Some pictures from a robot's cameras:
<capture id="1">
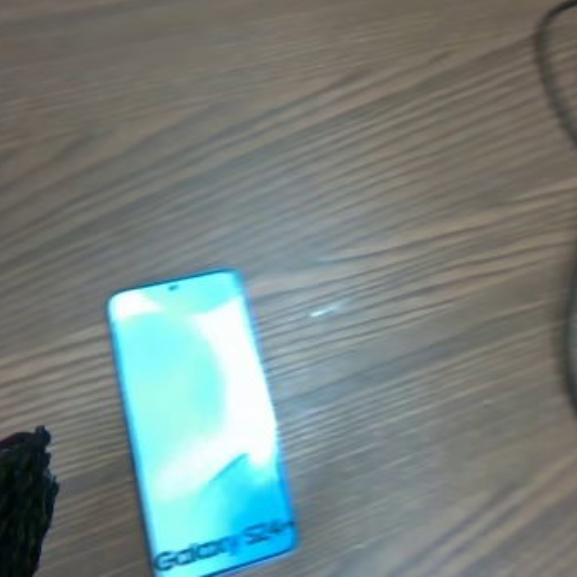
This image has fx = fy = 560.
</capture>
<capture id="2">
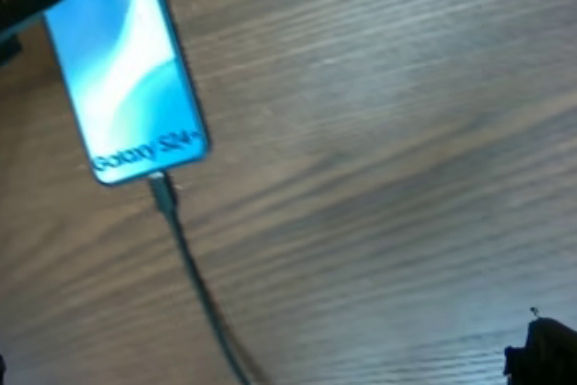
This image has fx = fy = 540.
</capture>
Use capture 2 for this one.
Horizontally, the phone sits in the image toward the left.
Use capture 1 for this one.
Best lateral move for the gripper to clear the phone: right.
